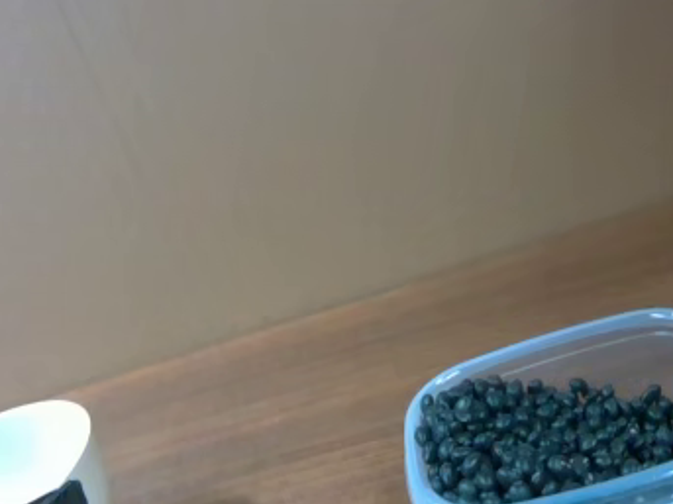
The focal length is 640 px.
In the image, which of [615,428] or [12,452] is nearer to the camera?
[615,428]

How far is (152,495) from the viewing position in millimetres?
467

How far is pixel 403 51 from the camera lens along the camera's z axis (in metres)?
0.553

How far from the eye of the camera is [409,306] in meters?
0.591

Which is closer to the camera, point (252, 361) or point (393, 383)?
point (393, 383)

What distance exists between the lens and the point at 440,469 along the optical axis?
0.893ft

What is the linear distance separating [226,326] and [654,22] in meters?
0.493

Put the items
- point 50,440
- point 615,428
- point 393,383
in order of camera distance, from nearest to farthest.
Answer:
point 615,428 < point 50,440 < point 393,383

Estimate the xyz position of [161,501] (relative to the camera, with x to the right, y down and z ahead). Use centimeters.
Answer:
(-12.4, 17.9, 45.8)

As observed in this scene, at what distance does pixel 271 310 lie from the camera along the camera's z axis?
26.07 inches

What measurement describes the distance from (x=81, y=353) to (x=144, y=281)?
11.8 centimetres

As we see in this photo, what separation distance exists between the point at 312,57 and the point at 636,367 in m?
0.376

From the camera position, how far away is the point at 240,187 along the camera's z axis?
61.1 cm

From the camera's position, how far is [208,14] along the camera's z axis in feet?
1.808

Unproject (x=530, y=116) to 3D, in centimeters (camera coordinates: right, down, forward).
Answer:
(17.6, -12.2, 56.7)

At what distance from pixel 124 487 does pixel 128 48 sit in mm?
360

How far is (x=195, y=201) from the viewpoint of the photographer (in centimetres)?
61.9

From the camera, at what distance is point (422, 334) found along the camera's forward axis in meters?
0.534

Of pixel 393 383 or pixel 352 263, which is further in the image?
pixel 352 263

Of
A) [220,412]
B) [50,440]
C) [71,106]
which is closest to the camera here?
[50,440]

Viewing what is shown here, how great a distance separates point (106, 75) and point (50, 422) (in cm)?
31.2

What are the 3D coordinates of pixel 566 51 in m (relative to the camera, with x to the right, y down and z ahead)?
(0.199, -0.173, 0.543)

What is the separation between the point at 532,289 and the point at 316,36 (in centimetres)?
28.3
